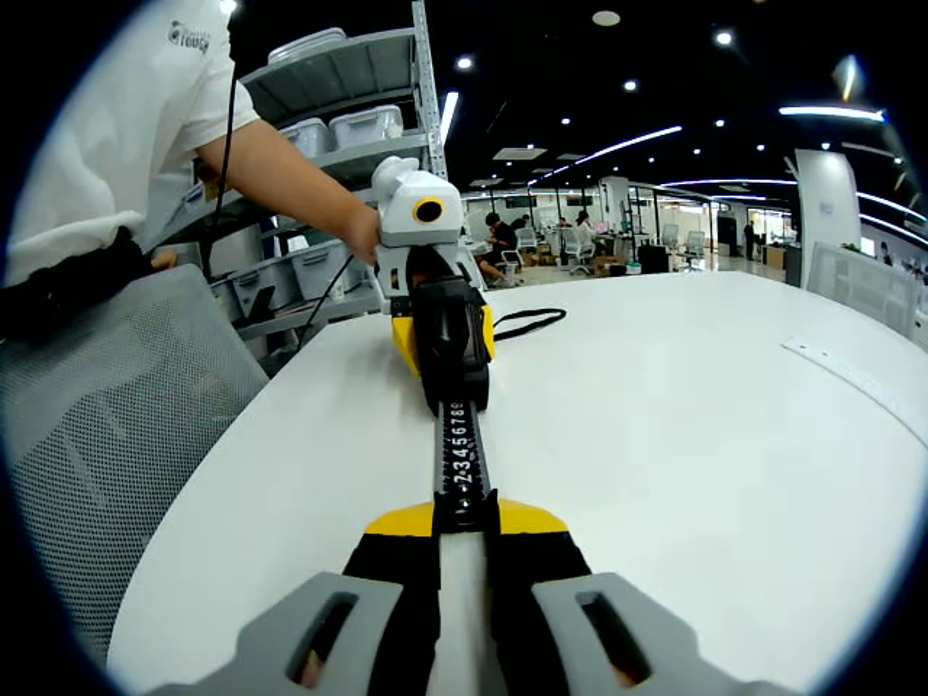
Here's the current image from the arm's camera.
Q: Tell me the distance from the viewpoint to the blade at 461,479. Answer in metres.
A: 0.128 metres
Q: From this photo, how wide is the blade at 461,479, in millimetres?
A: 23 millimetres
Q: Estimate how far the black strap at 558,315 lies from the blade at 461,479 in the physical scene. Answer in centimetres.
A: 29.2 centimetres
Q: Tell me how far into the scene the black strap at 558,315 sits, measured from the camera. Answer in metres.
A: 0.373 metres
